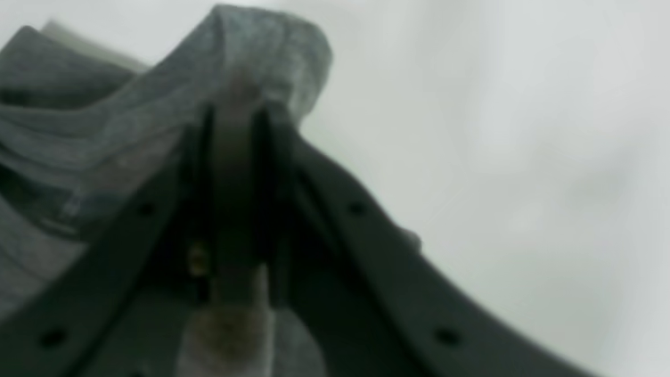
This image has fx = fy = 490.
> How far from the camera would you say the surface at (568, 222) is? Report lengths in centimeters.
21.6cm
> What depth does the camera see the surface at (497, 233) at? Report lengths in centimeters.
21.5cm
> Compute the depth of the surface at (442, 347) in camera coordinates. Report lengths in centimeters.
5.9cm
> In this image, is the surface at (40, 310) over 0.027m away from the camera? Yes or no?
yes
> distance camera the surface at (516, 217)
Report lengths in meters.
0.216m
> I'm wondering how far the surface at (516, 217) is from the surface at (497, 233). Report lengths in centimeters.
1.0cm
